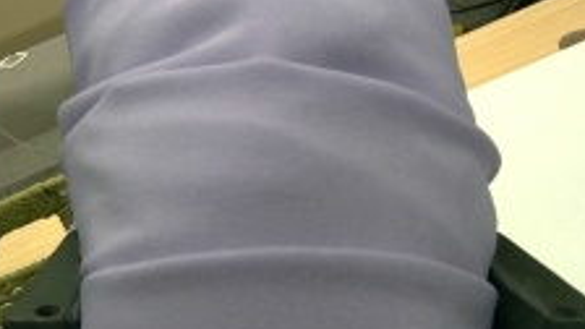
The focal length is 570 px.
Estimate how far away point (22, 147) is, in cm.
182.3
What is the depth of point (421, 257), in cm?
7.0
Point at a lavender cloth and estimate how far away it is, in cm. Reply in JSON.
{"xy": [280, 231], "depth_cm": 6.6}
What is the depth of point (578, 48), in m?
0.460
